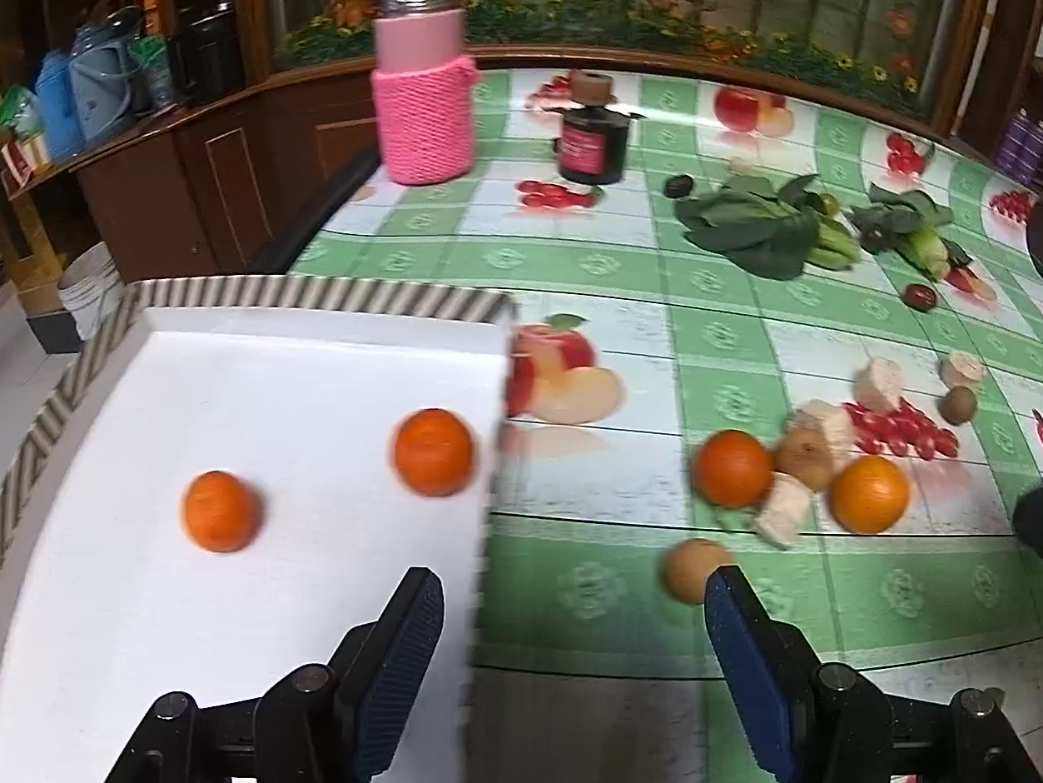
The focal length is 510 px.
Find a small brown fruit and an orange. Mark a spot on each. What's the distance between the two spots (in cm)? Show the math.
Small brown fruit: at (687, 566), depth ≈ 16.7 cm
Orange: at (433, 454), depth ≈ 17.6 cm
Difference across the image ≈ 9.6 cm
Depth difference = 17.6 - 16.7 = 0.9 cm
Distance = sqrt(difference across the image^2 + depth difference^2) = sqrt(9.6^2 + 0.9^2) = 9.6 cm
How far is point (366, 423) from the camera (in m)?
0.207
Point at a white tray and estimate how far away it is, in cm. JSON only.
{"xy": [285, 382], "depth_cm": 21.4}
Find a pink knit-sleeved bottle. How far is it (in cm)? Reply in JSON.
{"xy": [424, 77], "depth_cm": 29.1}
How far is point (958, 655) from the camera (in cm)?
16.0
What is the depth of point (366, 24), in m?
0.826
